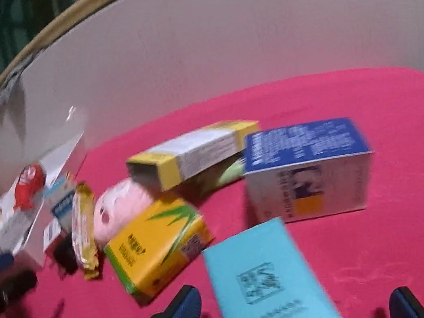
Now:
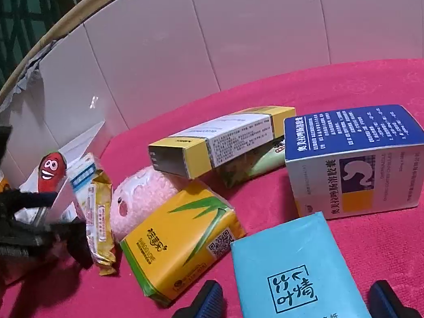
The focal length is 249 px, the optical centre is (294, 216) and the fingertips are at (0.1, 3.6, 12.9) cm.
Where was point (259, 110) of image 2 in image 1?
[225, 125]
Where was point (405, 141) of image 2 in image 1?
[348, 151]
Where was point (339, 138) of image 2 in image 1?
[290, 152]
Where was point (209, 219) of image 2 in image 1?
[180, 225]
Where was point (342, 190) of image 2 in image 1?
[294, 197]
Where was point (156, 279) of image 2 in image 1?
[137, 278]
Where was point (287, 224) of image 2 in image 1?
[250, 229]
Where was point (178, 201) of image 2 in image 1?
[154, 210]
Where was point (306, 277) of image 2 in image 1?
[271, 272]
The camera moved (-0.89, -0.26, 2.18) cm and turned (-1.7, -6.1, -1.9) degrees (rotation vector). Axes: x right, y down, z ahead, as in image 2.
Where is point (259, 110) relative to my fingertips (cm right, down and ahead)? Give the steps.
Same point in image 1: (225, 125)
Lens distortion: too large to triangulate
Depth by eye ~ 19.6 cm
Right of the camera ~ -2.9 cm
Down from the camera ~ -9.0 cm
Offset = (right, down, depth) - fingertips = (-2.9, -9.0, 19.6) - (0.1, 3.6, 12.9) = (-3.0, -12.6, 6.7) cm
Between the fingers? no
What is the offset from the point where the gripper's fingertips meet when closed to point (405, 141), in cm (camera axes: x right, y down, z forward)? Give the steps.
Same point in image 1: (348, 151)
Lens distortion: too large to triangulate
Depth by eye ~ 11.3 cm
Right of the camera ~ 5.6 cm
Down from the camera ~ -3.8 cm
Offset = (right, down, depth) - fingertips = (5.6, -3.8, 11.3) - (0.1, 3.6, 12.9) = (5.5, -7.4, -1.6) cm
Between the fingers? no
